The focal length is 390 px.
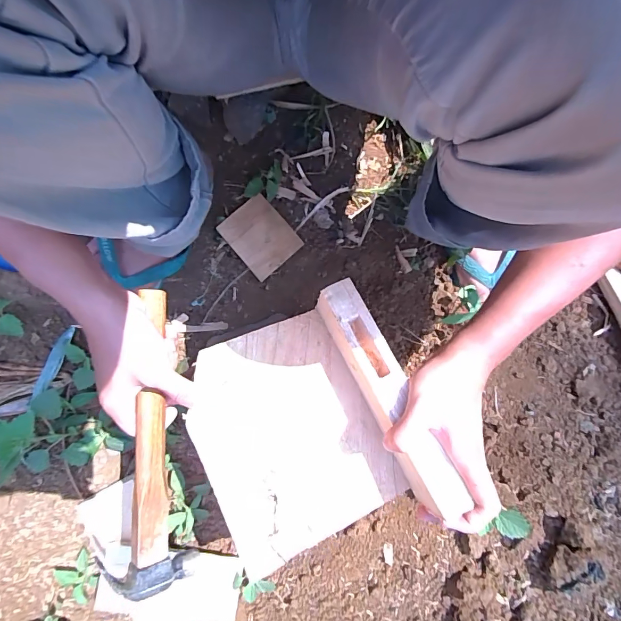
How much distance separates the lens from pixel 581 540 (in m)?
0.385

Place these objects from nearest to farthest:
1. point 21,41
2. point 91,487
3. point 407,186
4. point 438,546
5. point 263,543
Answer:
point 21,41 → point 263,543 → point 438,546 → point 91,487 → point 407,186

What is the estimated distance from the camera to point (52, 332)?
1.595 ft

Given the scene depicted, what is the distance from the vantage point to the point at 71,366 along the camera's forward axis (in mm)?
484

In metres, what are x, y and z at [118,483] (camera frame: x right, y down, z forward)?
(-0.231, 0.209, 0.464)

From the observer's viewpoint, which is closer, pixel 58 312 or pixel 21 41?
pixel 21 41

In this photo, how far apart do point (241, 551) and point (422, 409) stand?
0.684 ft

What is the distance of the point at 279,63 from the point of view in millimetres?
405

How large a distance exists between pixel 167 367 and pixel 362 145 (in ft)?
1.425

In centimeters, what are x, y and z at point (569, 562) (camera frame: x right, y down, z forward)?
(25.5, 25.0, 38.6)

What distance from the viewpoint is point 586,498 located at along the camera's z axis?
427 millimetres

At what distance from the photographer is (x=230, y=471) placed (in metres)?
0.367

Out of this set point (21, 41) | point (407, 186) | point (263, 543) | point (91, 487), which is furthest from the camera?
point (407, 186)

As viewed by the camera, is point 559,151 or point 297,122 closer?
point 559,151

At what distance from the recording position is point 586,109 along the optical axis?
127 millimetres

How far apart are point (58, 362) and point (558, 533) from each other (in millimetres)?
595

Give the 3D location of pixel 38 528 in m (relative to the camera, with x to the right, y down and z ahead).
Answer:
(-0.319, 0.255, 0.449)

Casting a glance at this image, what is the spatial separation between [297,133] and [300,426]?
0.407 metres

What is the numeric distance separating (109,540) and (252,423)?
0.249 m

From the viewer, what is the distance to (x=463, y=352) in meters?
0.334

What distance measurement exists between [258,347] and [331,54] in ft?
0.900

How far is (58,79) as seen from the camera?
17.3 centimetres

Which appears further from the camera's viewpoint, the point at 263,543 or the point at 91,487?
the point at 91,487
